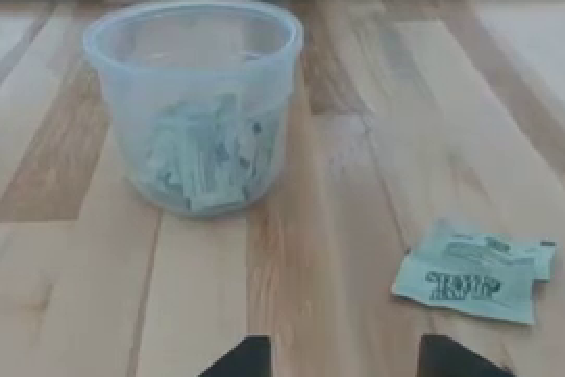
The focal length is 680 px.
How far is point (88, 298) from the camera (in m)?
0.30
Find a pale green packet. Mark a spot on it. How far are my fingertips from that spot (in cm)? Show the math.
Where the fingertips would meet: at (348, 358), depth ~ 10.9 cm
Pale green packet: at (484, 292), depth ~ 30.2 cm
Forward = object depth - fingertip depth = 30.2 - 10.9 = 19.3 cm
Right of the fingertips ~ 8.0 cm
Down from the fingertips ~ 0.3 cm
Total distance = sqrt(forward**2 + right**2 + down**2) = sqrt(19.3**2 + 8.0**2 + 0.3**2) = 20.9 cm
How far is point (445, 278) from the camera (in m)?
0.31
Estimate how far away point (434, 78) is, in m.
0.50
